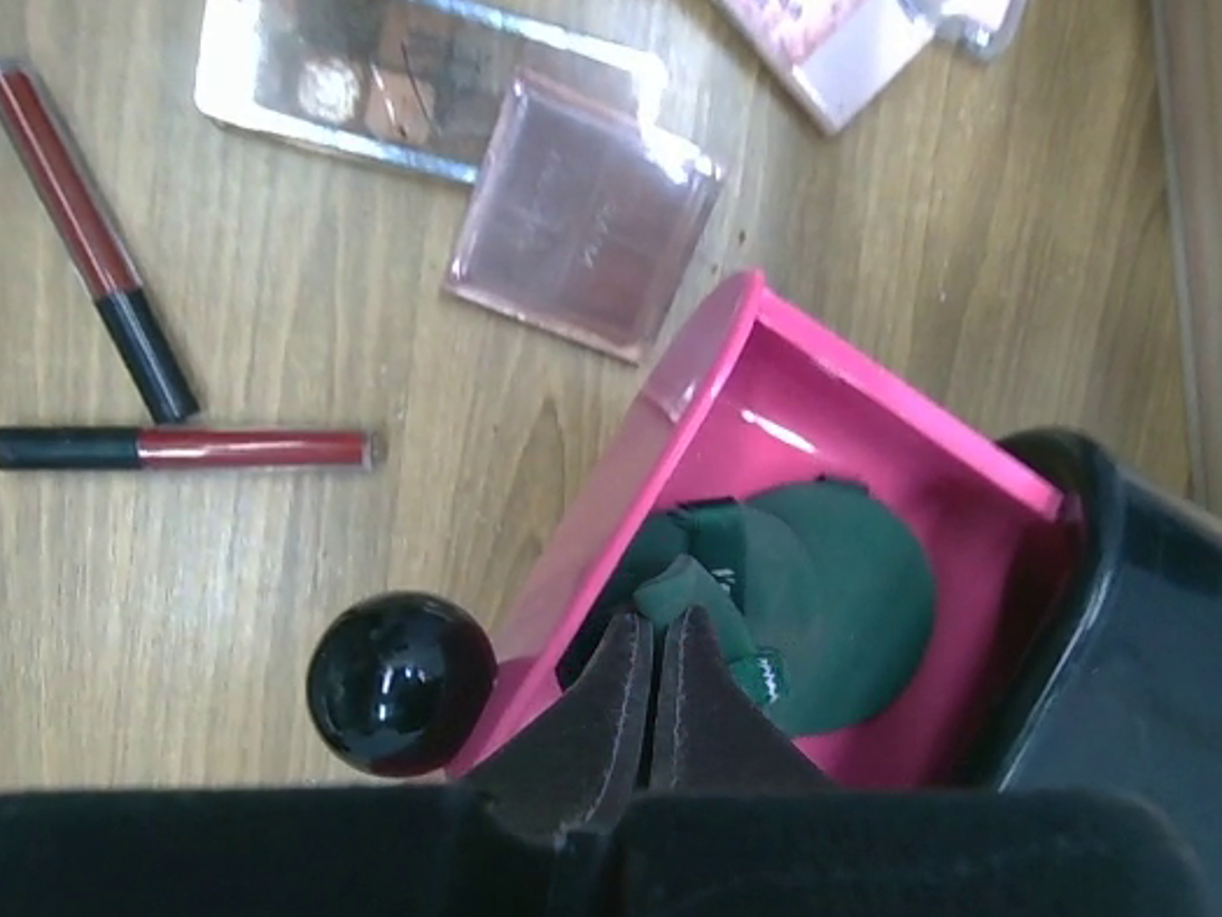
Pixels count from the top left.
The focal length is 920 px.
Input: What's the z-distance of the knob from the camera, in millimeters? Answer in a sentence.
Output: It's about 143 mm away.
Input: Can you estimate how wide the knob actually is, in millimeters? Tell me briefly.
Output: Approximately 28 mm.
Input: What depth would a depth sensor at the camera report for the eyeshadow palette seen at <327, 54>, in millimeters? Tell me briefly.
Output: Close to 266 mm.
